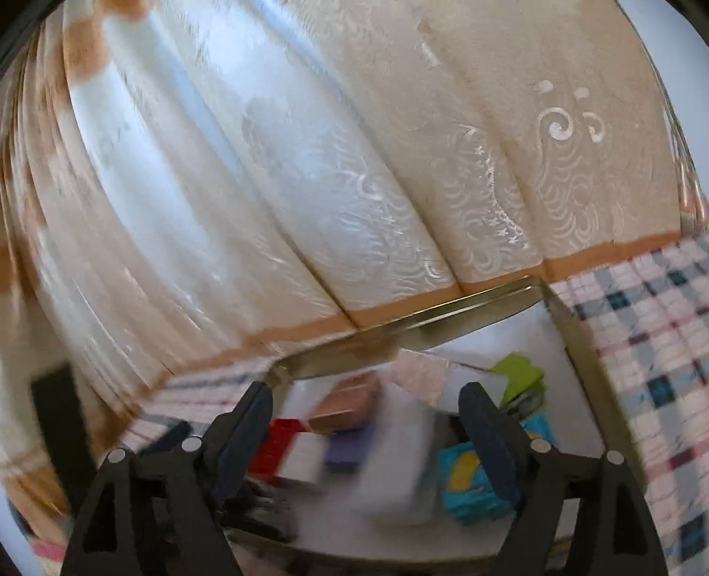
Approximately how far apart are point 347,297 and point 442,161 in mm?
196

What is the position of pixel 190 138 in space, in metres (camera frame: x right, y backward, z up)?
(-0.198, -0.274, 0.185)

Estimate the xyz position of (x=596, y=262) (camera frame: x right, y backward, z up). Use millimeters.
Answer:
(252, -223, 32)

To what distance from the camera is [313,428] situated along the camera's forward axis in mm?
206

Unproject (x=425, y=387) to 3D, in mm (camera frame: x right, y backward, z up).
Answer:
(38, -144, -53)

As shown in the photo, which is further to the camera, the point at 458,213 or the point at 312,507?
the point at 458,213

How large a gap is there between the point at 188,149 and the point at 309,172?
0.17m

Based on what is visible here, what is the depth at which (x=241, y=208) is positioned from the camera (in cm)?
31.0

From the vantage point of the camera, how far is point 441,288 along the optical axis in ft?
0.99

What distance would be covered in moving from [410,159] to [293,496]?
1.018ft

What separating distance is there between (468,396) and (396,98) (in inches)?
9.60

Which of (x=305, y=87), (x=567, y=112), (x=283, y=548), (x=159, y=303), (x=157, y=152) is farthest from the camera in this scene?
(x=159, y=303)

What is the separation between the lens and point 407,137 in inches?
9.31

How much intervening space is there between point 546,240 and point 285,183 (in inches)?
10.70

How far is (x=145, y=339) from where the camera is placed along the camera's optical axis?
593 millimetres

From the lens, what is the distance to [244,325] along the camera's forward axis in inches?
18.44

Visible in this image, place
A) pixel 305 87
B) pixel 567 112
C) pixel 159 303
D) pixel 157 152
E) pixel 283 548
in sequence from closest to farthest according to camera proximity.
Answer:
pixel 283 548 < pixel 567 112 < pixel 305 87 < pixel 157 152 < pixel 159 303

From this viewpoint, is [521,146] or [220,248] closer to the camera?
[521,146]

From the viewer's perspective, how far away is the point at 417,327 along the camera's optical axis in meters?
0.26

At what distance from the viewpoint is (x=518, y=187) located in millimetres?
219

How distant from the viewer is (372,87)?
0.727ft

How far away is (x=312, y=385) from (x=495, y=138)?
0.997 ft

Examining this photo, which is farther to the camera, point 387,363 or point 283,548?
point 387,363
